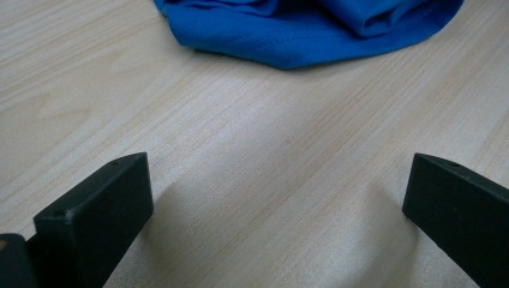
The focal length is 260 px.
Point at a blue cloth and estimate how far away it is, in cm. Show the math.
Pixel: (288, 34)
Opposite edges: (173, 34), (433, 34)
Size in pixels = 433 - 173 = 260 px
Physical size ≈ 13.0 cm
Depth = focal length · physical size / size in pixels = 260 · 13.0 / 260 = 13.0 cm
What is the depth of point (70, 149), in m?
0.108
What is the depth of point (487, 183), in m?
0.062
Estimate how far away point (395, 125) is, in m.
0.114
